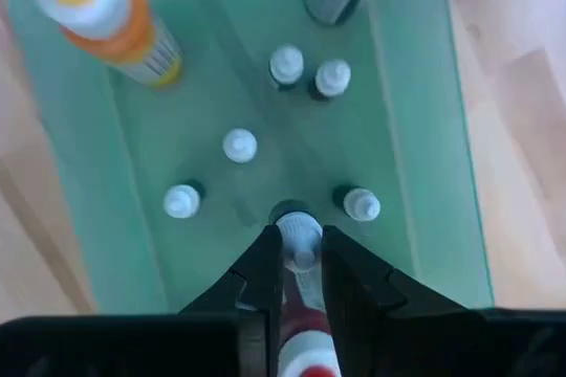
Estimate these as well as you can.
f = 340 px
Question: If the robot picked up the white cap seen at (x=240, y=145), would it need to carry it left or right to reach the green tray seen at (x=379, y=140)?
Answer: right

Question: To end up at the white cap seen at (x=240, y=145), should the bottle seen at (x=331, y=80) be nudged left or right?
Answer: left

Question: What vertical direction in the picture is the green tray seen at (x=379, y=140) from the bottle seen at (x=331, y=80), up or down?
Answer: down

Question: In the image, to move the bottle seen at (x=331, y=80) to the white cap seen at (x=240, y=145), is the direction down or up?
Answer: down

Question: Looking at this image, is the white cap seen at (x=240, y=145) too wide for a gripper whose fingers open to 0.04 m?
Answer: no

